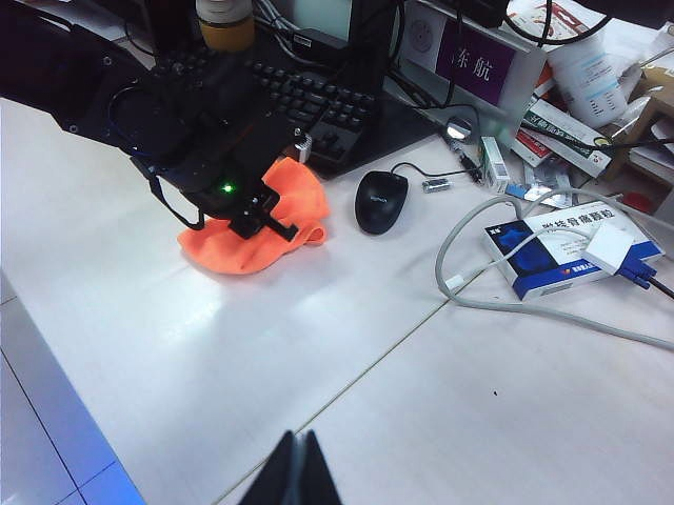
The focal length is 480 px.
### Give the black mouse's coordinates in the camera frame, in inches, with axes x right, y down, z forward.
(2.0, -3.0, 23.5)

